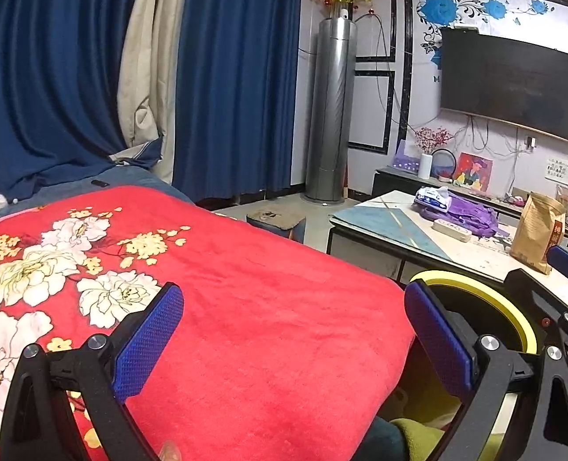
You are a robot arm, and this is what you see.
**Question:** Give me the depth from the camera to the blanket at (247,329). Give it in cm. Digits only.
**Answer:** 24.8

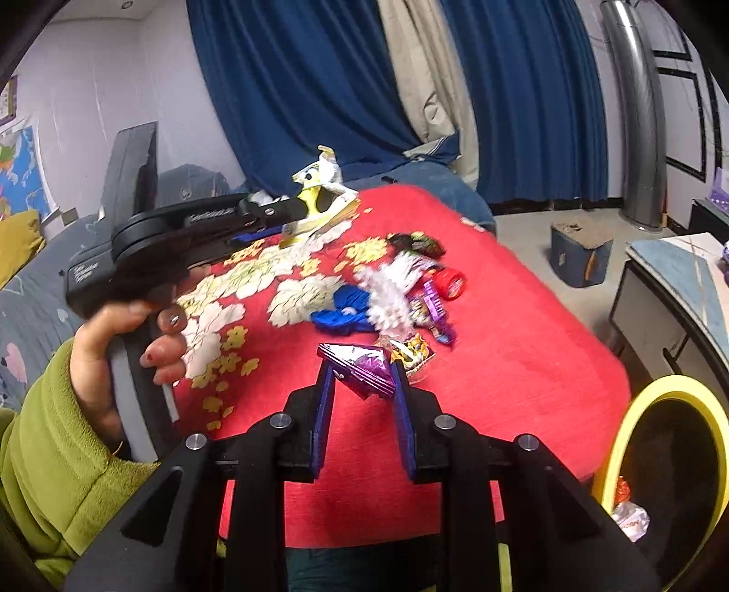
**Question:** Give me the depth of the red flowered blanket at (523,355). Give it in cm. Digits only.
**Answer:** 20.6

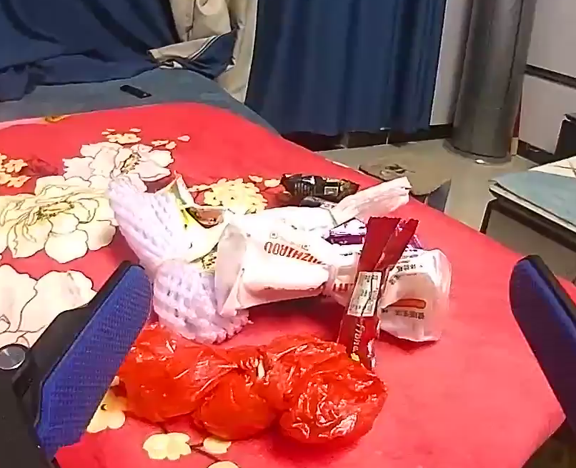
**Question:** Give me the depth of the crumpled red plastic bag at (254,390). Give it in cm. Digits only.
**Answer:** 21.2

